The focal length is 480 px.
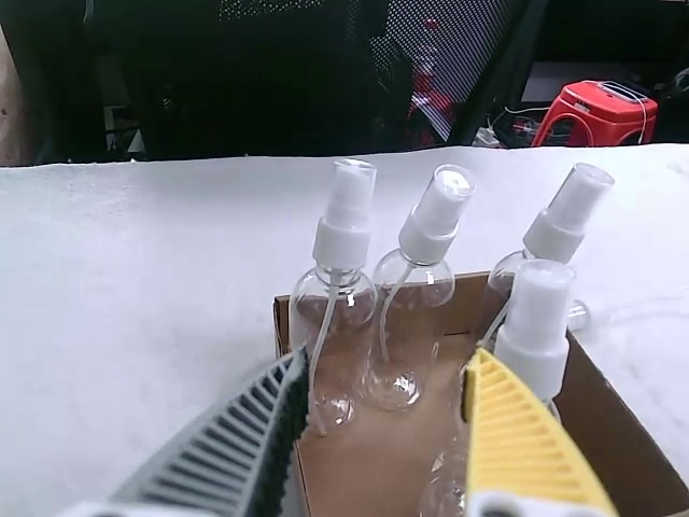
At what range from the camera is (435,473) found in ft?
0.867

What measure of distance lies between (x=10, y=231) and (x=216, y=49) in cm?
27.3

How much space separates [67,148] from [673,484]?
5.493ft

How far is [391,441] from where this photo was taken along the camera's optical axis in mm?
277

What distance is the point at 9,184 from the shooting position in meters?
0.443

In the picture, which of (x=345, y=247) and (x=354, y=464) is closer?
(x=345, y=247)

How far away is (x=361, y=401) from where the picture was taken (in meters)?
0.291

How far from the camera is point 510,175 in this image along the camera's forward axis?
52.5 cm

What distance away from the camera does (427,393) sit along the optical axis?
30.3 centimetres

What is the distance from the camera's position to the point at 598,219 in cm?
47.1

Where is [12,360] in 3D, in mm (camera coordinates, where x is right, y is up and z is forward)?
(-207, -62, 301)

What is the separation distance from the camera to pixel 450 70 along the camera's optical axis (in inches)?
22.66

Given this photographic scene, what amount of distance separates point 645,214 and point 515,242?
0.159 meters

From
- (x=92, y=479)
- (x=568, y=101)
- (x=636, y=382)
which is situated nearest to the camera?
(x=92, y=479)

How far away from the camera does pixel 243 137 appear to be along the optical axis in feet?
2.023

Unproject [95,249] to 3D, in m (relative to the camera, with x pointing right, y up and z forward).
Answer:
(-0.199, 0.008, 0.386)

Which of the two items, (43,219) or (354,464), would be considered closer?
(354,464)

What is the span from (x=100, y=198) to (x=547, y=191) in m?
0.435

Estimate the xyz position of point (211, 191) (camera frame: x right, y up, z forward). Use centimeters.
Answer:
(-12.7, 6.5, 46.0)

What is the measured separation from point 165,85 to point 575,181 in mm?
492

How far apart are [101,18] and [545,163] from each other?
495mm

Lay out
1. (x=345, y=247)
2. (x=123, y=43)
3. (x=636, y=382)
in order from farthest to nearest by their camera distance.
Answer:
(x=123, y=43) > (x=636, y=382) > (x=345, y=247)

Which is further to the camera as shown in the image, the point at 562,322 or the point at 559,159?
the point at 559,159
